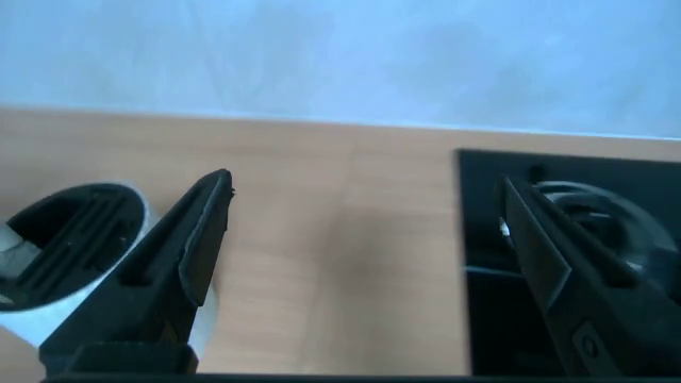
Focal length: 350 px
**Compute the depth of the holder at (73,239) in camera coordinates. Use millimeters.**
322 millimeters, roughly.

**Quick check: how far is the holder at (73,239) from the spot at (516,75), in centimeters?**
My estimate is 65.9 centimeters.

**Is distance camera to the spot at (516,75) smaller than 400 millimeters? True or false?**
False

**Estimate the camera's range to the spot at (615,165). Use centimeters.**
Maybe 59.7 centimeters.

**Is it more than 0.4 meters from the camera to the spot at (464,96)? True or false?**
True

